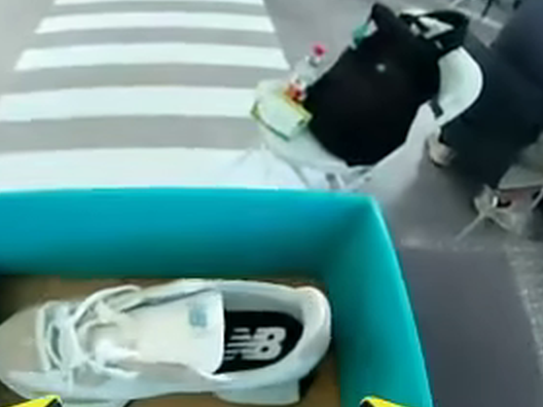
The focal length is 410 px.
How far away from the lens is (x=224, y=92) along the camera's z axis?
6.276 ft

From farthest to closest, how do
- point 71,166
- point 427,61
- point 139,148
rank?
1. point 139,148
2. point 71,166
3. point 427,61

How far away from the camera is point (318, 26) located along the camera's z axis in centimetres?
263.5

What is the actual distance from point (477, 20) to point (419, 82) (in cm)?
388.0

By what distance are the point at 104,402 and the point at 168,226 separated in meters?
0.156

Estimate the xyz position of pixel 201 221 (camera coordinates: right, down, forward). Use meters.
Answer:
(-0.058, 0.014, 0.335)

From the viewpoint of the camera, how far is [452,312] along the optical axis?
465 millimetres

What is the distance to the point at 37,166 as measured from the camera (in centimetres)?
143.2

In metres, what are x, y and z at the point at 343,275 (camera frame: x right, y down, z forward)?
(0.070, 0.068, 0.387)

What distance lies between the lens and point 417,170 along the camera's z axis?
186.4 cm

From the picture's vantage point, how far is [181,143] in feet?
5.372

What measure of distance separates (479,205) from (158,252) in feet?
5.771

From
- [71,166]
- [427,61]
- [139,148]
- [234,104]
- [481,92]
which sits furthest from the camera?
[234,104]

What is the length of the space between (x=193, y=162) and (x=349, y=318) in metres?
1.296

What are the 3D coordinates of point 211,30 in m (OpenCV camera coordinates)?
(-0.332, -1.057, 2.312)

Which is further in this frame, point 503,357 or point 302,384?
point 503,357

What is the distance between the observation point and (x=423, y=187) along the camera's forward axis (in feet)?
5.888

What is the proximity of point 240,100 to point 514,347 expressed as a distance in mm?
1658

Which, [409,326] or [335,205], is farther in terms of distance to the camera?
[335,205]

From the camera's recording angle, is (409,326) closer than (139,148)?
Yes

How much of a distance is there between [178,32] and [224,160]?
1.098m

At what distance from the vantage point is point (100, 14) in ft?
7.449

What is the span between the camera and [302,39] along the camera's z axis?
244.5 centimetres
